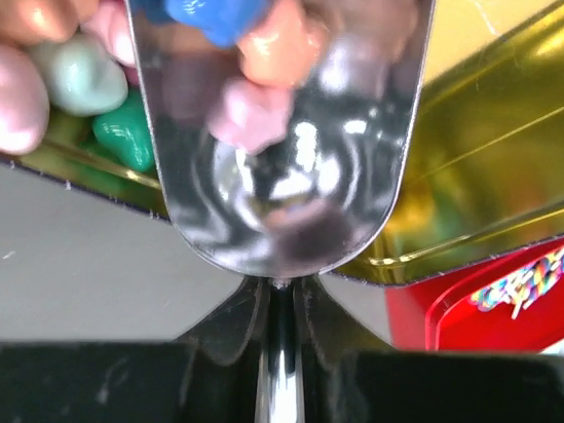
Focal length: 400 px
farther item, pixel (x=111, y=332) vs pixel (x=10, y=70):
Pixel (x=111, y=332)
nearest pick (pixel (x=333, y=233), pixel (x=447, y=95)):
Pixel (x=333, y=233)
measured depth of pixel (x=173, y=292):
21.1 cm
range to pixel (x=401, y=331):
29.4 cm
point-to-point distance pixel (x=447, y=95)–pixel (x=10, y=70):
16.9 cm
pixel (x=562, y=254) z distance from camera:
32.3 cm
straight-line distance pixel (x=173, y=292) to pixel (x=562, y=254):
31.0 cm
